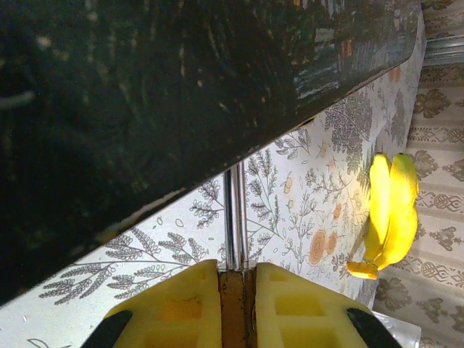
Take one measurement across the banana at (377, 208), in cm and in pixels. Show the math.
True size ≈ 15.0 cm
Endpoints: (374, 259), (382, 154)
Size in pixels = √((382 − 374)² + (259 − 154)²) = 105 px
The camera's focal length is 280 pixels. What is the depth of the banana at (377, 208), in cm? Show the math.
Distance from the camera = focal length × true size / size in pixels = 280 × 15.0 / 105 = 40.0 cm
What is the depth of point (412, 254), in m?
0.586
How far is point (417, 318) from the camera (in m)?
0.557
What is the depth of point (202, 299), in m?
0.070
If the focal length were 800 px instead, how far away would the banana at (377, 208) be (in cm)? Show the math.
Distance from the camera = focal length × true size / size in pixels = 800 × 15.0 / 105 = 114.3 cm
